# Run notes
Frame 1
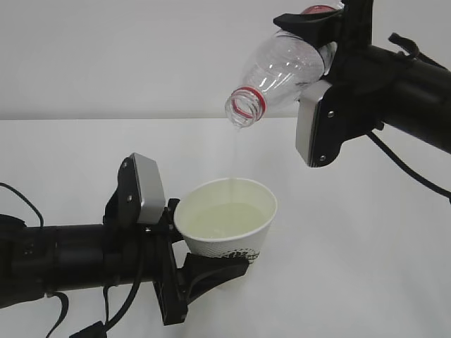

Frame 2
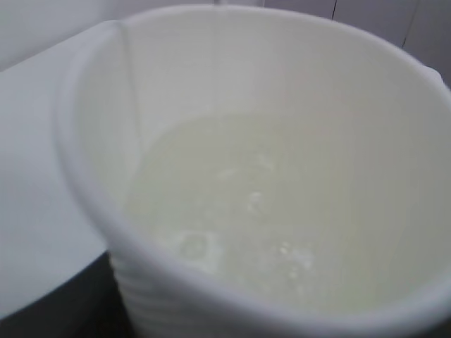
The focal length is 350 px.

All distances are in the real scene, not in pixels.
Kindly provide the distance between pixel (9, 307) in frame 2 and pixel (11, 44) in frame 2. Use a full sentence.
The distance separating pixel (9, 307) in frame 2 and pixel (11, 44) in frame 2 is roughly 398mm.
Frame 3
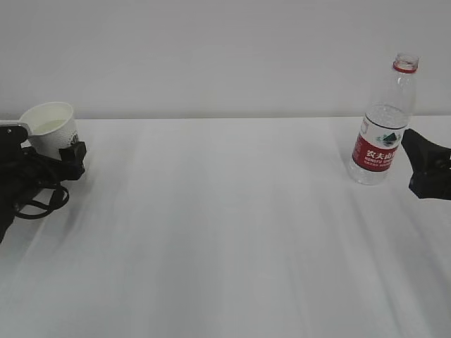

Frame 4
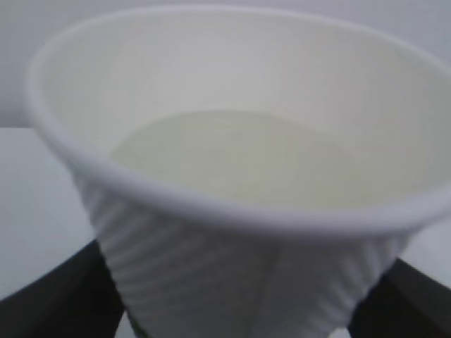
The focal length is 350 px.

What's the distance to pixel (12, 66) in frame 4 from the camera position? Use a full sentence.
Along the camera's viewing axis, pixel (12, 66) in frame 4 is 240mm out.
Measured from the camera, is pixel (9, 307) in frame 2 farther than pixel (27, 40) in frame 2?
nope
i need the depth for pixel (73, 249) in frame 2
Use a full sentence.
The distance from the camera to pixel (73, 249) in frame 2 is 250mm.
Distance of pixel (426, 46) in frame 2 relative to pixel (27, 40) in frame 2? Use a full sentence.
Measured in 3D, the distance from pixel (27, 40) in frame 2 to pixel (426, 46) in frame 2 is 1350mm.
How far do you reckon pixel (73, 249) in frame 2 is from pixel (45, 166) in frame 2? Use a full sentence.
The distance from pixel (73, 249) in frame 2 to pixel (45, 166) in frame 2 is 106mm.
